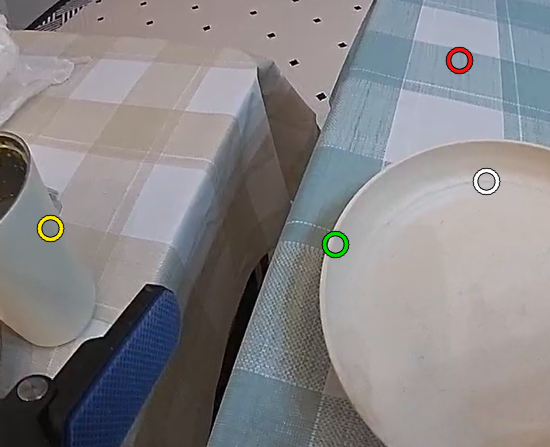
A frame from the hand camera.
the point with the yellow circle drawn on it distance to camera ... 28.3 cm
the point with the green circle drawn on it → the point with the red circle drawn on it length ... 26.6 cm
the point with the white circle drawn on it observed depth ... 28.8 cm
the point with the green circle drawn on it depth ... 24.1 cm
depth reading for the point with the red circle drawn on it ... 39.5 cm
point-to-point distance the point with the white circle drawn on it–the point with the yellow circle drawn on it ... 29.4 cm
